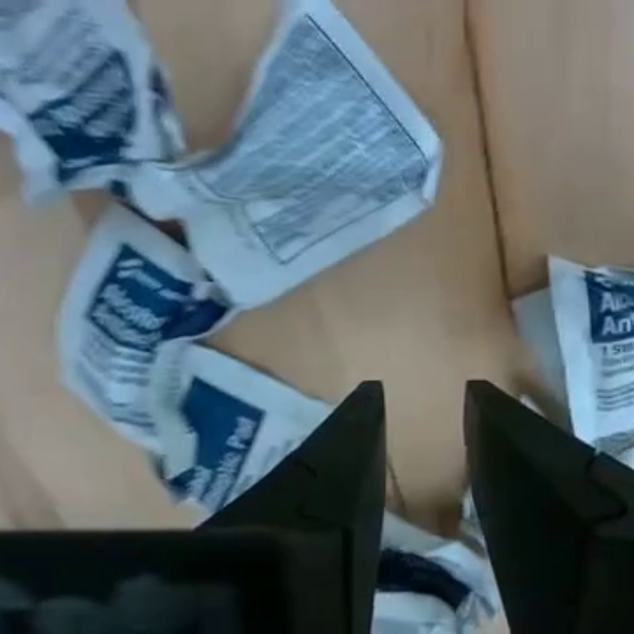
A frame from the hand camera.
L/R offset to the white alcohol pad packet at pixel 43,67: 7 cm to the left.
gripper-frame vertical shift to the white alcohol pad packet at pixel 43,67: 6 cm up.
